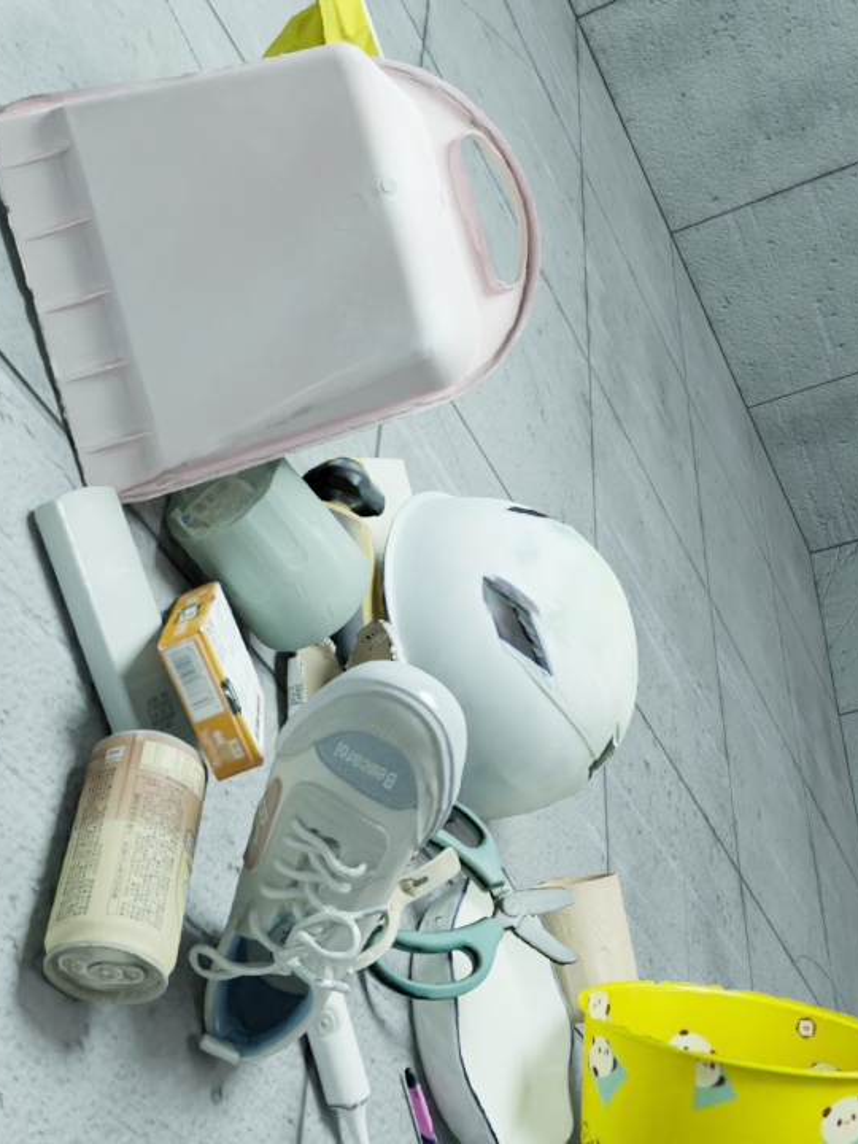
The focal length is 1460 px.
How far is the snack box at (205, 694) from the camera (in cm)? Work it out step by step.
Edges: (181, 595), (252, 768)
Real size ≈ 9.8 cm
Size in the image = √((252 − 181)² + (768 − 595)²) = 187 px
Depth = focal length × real size ÷ size in the image = 1460 × 9.8 ÷ 187 = 76.5 cm
